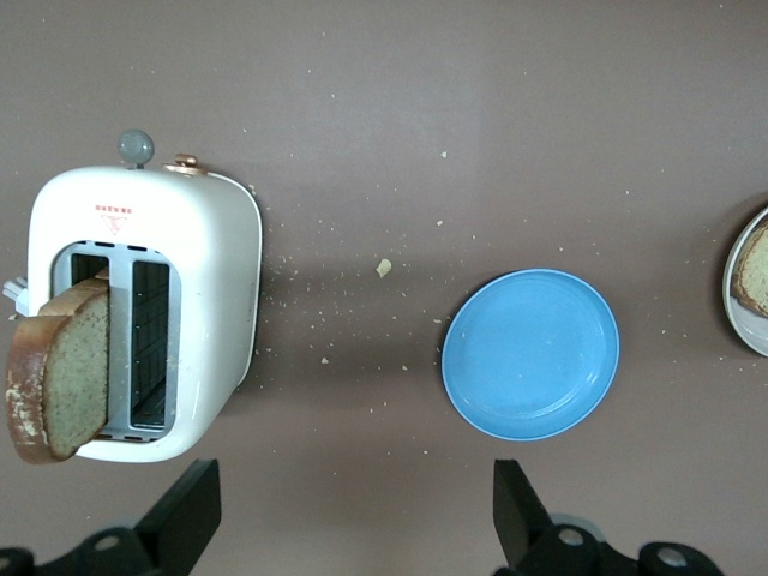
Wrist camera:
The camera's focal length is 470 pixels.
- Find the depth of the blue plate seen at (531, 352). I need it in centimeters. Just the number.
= 52.9
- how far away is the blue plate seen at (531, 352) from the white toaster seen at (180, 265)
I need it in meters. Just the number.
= 0.380
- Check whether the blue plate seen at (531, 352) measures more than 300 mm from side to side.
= no
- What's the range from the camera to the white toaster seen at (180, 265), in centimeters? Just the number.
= 32.3
